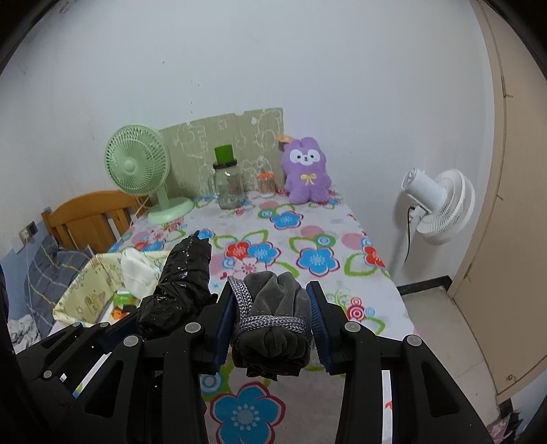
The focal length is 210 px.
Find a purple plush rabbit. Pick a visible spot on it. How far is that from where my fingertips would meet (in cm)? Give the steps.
Where the fingertips would meet: pixel (273, 292), depth ≈ 12.9 cm
Purple plush rabbit: pixel (303, 161), depth ≈ 58.6 cm
Forward = object depth - fingertip depth = 58.6 - 12.9 = 45.7 cm
Right of the fingertips ≈ 9.1 cm
Down from the fingertips ≈ -25.0 cm
Straight-line distance = √(forward² + right² + down²) = √(45.7² + 9.1² + (-25.0)²) = 52.9 cm
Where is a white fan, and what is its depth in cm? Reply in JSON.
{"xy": [445, 199], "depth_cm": 51.6}
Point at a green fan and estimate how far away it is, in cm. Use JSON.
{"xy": [137, 164], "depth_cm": 45.6}
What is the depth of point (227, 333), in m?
0.086
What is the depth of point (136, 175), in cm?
47.5
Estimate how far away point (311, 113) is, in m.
0.600
